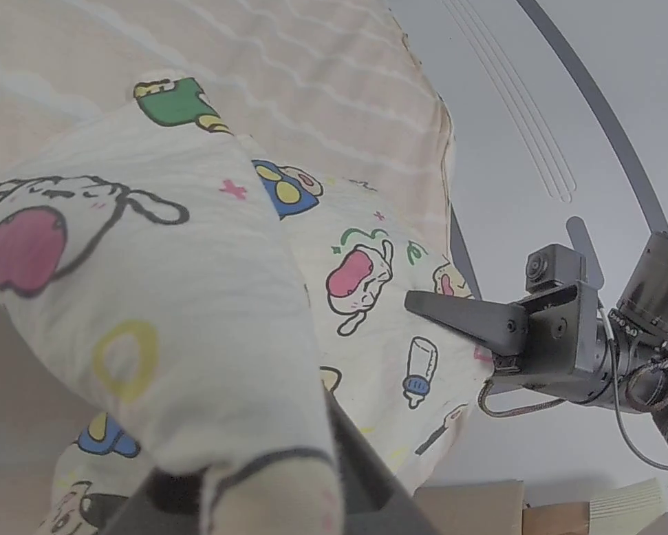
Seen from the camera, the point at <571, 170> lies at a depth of 70 cm.
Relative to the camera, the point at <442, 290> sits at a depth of 22 cm.
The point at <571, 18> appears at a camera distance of 68 cm.
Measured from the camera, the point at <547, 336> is 20 cm away.
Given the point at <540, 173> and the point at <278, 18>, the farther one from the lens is the point at <540, 173>.
